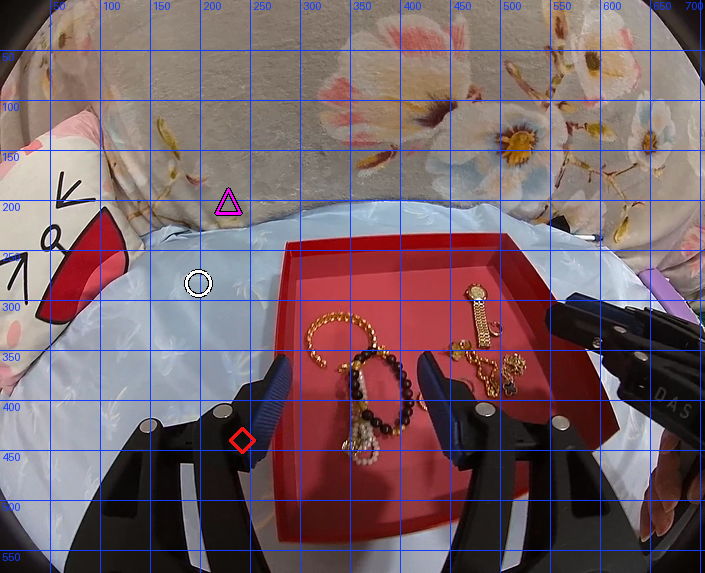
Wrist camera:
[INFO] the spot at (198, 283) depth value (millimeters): 275
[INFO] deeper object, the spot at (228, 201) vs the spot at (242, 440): spot at (228, 201)
